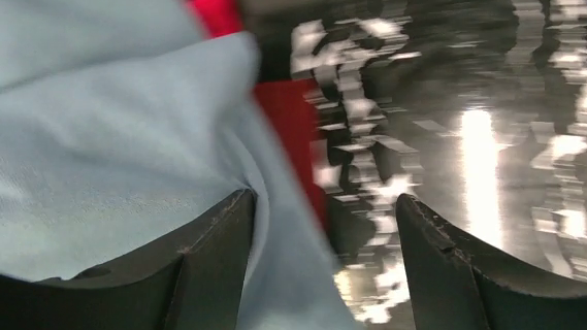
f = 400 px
The cloth at pixel (134,127) sits on which side of the fingers, left or right?
(1) left
(2) right
1
Estimate depth: the cloth at pixel (134,127).
(1) 8 cm
(2) 16 cm
2
